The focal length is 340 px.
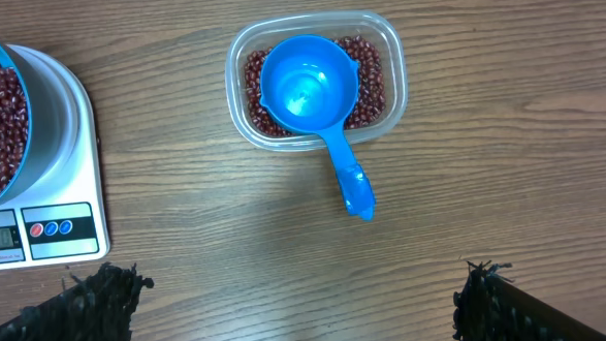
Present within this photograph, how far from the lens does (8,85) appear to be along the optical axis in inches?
11.79

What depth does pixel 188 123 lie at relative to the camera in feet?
1.18

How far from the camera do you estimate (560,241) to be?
39.6 cm

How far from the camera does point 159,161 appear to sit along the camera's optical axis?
1.179ft

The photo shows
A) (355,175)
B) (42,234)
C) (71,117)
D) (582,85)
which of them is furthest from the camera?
(582,85)

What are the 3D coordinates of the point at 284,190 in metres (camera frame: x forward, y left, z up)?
(0.370, 0.020, -0.022)

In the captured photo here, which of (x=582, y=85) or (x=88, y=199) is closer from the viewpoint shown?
(x=88, y=199)

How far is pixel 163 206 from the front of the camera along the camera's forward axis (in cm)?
36.2

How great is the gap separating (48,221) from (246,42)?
268 millimetres

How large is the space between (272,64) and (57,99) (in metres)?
0.20

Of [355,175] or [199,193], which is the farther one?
[199,193]

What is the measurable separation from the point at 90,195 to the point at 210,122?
0.14 m

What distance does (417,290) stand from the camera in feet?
1.26

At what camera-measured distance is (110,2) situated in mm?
349

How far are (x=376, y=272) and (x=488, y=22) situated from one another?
12.36 inches

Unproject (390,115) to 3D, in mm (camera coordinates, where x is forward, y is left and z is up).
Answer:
(311, -82, 51)

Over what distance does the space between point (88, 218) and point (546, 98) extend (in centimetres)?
52.3

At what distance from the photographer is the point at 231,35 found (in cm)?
36.0

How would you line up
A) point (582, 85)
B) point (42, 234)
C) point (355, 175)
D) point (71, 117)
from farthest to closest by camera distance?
point (582, 85), point (42, 234), point (71, 117), point (355, 175)

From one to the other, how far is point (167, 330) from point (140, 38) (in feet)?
1.04

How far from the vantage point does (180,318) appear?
1.206 ft

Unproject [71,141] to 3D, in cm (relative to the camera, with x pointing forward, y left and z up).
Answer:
(32.0, 22.4, 2.8)

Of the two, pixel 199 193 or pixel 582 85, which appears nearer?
pixel 199 193
